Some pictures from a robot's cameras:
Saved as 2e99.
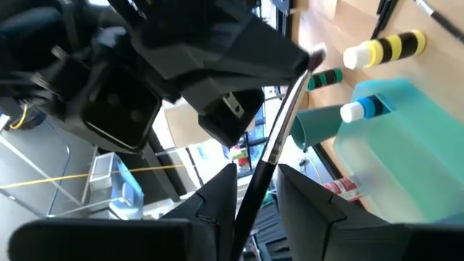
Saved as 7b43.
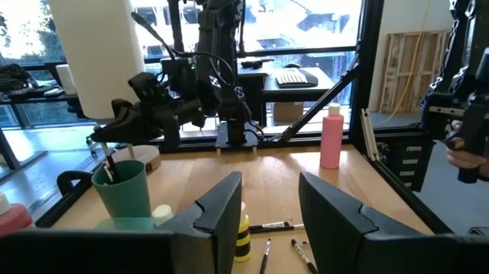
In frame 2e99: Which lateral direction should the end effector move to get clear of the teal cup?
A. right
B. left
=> B
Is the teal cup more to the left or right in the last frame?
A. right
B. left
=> B
